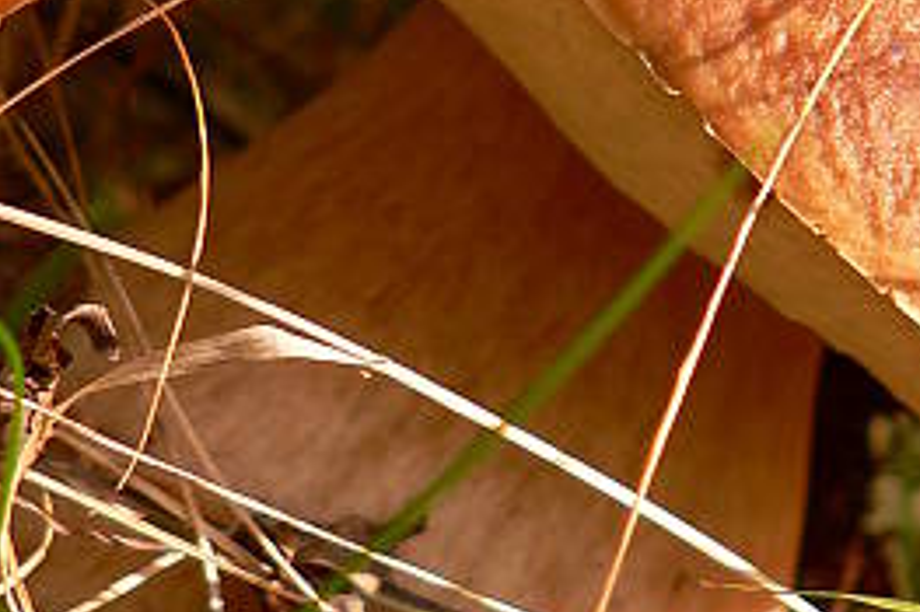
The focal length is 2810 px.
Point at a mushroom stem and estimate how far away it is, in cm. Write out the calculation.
Pixel: (480, 319)
Edge pixels: (222, 173), (788, 578)
Span in pixels = √((788 − 222)² + (578 − 173)²) = 696 px
Actual span ≈ 6.4 cm
Depth = focal length × actual span / span in pixels = 2810 × 6.4 / 696 = 25.8 cm
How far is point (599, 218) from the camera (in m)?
0.263
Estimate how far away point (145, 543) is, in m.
0.227
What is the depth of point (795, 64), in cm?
22.0
